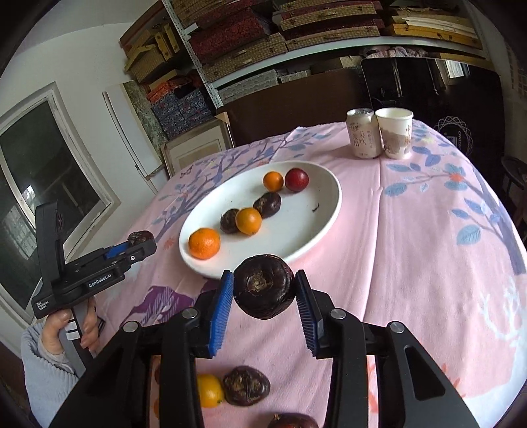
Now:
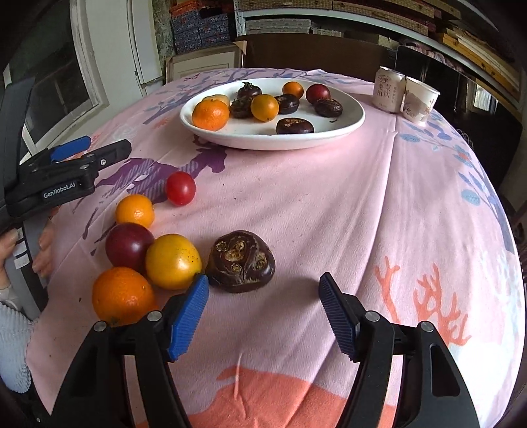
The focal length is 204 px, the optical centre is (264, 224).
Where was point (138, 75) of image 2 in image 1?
[139, 169]
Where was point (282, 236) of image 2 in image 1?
[278, 357]
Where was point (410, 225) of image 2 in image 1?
[395, 314]
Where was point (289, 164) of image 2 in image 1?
hidden
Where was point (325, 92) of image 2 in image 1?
[302, 176]
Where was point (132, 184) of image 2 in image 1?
[161, 315]
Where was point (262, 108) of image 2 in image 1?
[245, 225]
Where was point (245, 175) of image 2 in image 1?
hidden
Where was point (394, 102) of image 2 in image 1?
[373, 146]
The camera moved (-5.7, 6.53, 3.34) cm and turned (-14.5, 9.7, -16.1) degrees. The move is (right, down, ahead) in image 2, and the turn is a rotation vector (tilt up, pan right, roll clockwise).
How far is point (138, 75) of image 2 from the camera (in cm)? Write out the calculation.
Match in image 1: (139, 169)
Lens distortion: too large to triangulate
Estimated depth: about 92.1 cm
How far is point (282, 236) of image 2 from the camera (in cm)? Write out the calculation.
Match in image 1: (278, 357)
Lens distortion: too large to triangulate
Estimated depth: about 14.9 cm
